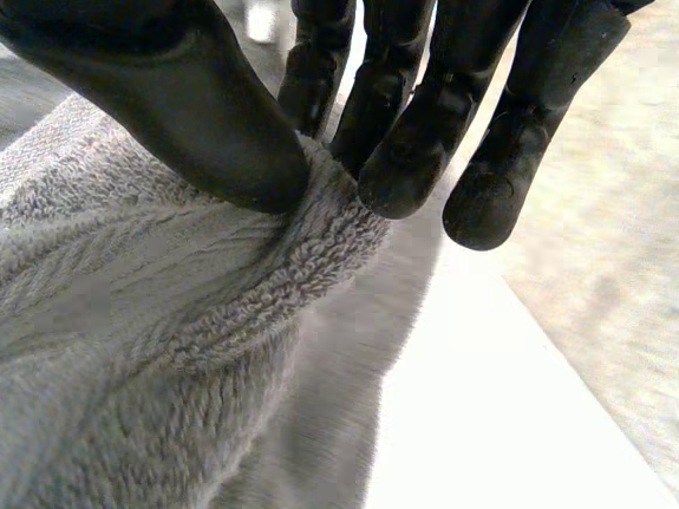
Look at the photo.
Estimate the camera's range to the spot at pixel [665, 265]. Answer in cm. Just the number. 60
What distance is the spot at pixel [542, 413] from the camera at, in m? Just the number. 0.52
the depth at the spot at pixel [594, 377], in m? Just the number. 0.64
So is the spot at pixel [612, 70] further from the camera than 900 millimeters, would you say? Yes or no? No.
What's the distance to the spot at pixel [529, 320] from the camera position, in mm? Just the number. 679
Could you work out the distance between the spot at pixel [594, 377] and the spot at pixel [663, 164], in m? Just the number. 0.30
